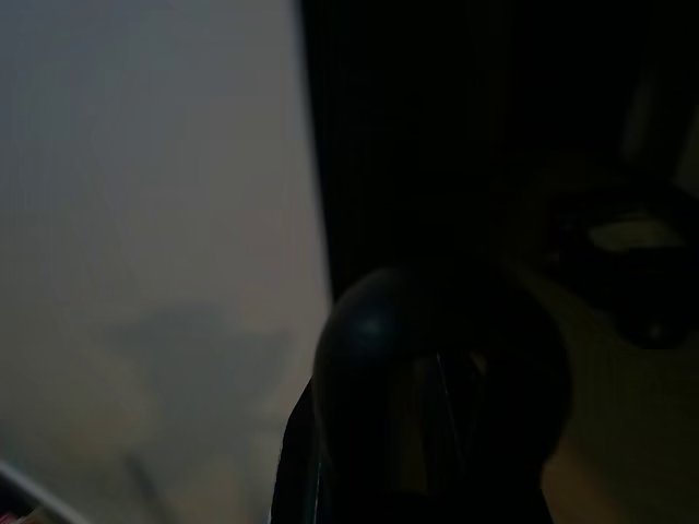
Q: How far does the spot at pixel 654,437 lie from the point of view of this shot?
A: 820 millimetres
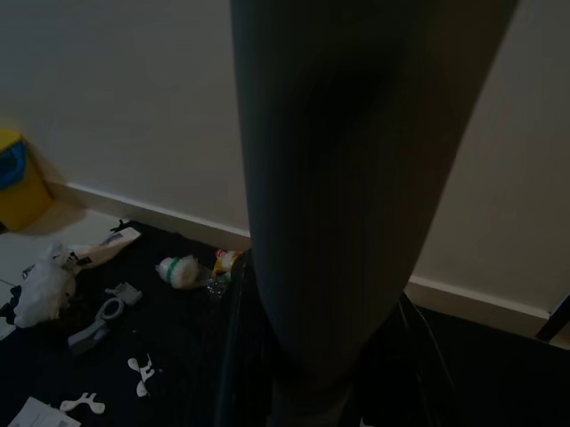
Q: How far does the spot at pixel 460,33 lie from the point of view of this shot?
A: 43 millimetres
